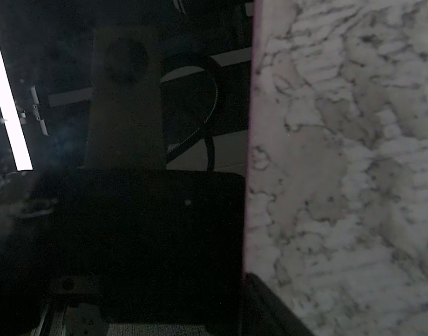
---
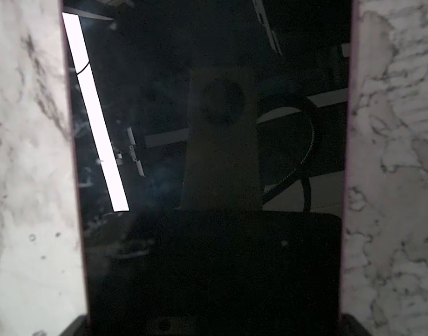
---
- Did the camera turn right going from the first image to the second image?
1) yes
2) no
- 2)
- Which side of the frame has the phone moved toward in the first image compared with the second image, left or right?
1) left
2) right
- 1)
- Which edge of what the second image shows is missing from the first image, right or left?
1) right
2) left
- 2)
